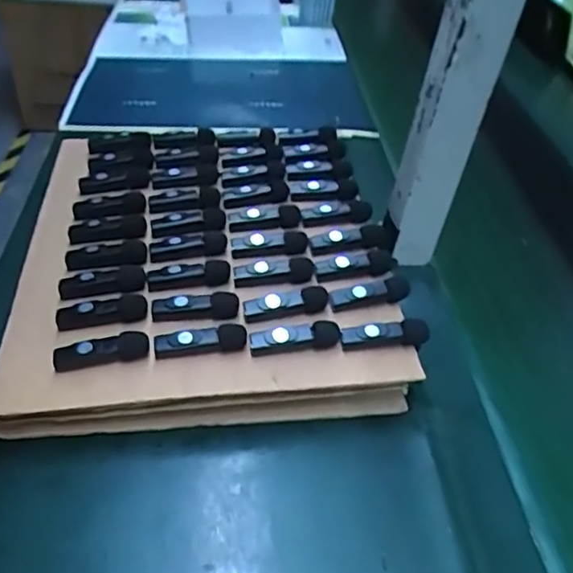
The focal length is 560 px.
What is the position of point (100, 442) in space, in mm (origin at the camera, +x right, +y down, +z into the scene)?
(-133, 111, 397)

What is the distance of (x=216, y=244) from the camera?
471mm

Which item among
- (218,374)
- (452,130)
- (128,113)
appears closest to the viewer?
(218,374)

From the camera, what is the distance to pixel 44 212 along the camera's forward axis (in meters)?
0.503

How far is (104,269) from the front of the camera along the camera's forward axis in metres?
0.448

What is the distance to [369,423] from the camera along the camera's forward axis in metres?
0.416

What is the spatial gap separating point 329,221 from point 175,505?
0.270 metres

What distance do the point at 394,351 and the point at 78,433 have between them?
0.233 metres

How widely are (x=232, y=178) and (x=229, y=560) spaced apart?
33.8 cm

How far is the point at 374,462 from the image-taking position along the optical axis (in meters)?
0.393

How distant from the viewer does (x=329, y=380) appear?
394 mm

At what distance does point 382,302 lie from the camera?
442 millimetres

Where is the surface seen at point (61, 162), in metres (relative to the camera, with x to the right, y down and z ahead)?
(-0.227, -0.125, 0.565)

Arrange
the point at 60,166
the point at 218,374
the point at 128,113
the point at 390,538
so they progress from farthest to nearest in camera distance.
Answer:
the point at 128,113 > the point at 60,166 > the point at 218,374 > the point at 390,538

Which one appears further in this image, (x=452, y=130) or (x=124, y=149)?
(x=124, y=149)

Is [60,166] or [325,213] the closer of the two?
[325,213]

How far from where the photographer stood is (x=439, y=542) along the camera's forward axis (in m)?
0.358

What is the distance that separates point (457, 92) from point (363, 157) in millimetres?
304

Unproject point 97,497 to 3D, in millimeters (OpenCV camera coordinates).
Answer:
(-122, 136, 361)

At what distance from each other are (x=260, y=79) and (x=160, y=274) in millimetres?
489

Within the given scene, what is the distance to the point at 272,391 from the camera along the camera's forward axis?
388 millimetres

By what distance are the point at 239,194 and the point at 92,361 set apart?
213mm
